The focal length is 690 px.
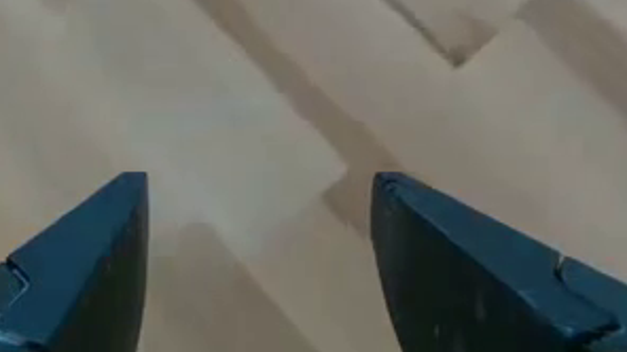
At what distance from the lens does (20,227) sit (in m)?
0.210

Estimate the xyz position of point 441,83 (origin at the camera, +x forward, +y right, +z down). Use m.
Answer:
(0.217, 0.038, -0.029)

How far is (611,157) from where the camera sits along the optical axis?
0.709ft

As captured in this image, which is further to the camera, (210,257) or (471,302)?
(210,257)

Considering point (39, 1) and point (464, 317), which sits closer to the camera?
point (464, 317)

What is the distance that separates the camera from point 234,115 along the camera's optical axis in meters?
0.215

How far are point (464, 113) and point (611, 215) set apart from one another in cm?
4.9

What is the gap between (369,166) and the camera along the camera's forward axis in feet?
0.703

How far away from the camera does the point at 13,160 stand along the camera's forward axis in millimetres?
212

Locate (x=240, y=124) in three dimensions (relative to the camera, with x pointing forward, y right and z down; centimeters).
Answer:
(21.5, -2.3, -1.6)

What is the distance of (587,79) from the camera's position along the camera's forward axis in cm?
21.8

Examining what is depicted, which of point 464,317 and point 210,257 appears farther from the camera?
point 210,257

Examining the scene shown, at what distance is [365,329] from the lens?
0.210 meters

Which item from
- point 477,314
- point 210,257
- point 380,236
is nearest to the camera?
point 477,314

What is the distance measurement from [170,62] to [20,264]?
0.151m

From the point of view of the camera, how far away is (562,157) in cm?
21.6

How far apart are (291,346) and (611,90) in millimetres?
121

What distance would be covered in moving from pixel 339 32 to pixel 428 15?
0.028 meters

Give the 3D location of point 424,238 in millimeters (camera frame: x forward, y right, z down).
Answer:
(92, 14, 8)

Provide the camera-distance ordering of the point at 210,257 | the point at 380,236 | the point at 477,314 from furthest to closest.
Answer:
the point at 210,257
the point at 380,236
the point at 477,314

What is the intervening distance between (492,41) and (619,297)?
0.156 m

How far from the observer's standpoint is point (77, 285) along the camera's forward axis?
68 millimetres

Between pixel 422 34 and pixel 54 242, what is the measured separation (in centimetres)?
16.3
